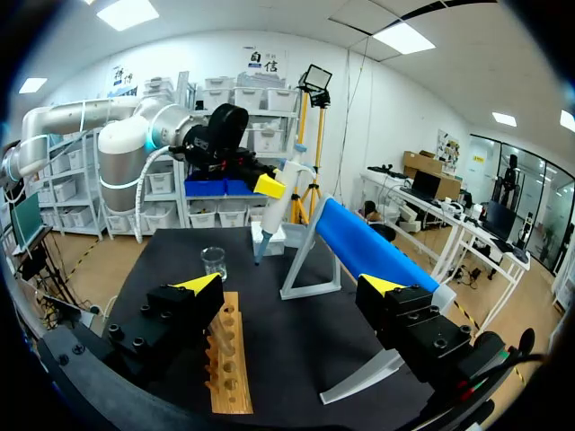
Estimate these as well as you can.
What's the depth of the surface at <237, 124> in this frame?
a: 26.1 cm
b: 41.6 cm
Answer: a
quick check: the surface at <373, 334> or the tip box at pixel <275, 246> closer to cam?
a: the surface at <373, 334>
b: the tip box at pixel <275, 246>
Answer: a
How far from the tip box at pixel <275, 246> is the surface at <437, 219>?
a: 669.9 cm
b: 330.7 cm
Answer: b
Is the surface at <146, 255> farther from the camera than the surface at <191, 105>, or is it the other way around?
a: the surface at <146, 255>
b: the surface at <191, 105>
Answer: b
